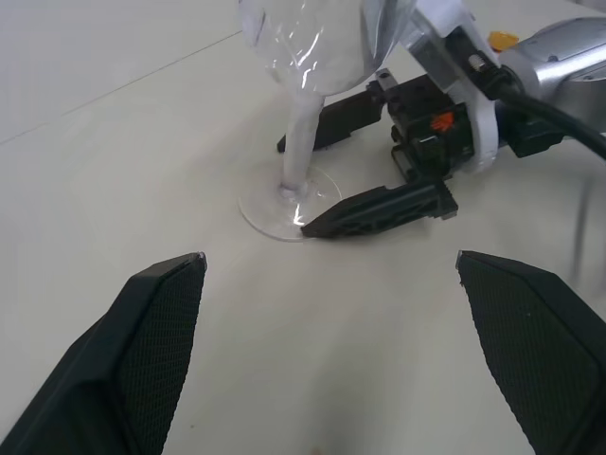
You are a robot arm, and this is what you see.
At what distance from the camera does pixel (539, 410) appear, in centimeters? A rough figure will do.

7 centimeters

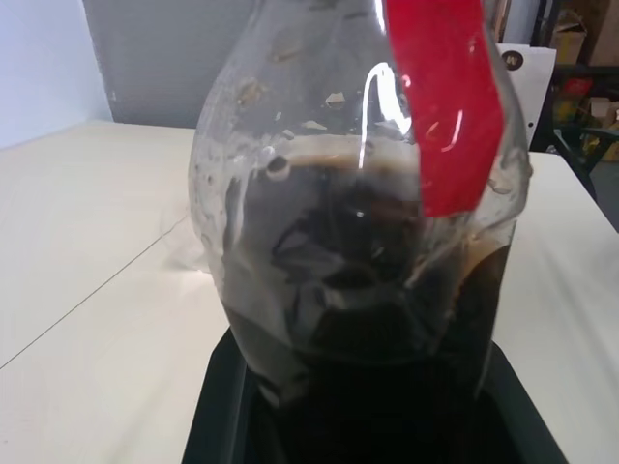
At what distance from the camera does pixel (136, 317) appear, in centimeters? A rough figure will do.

26 centimeters

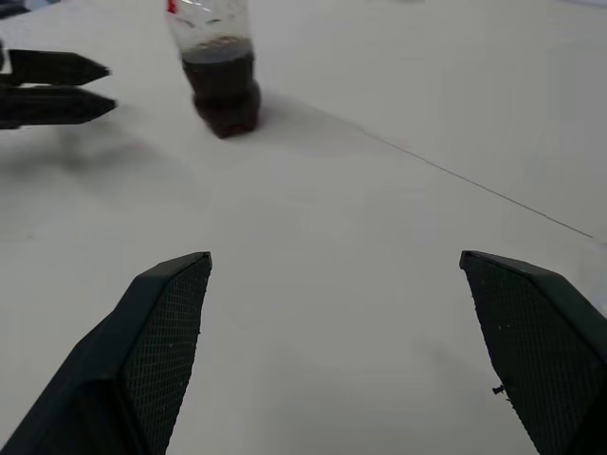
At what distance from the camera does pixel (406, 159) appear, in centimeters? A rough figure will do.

30 centimeters

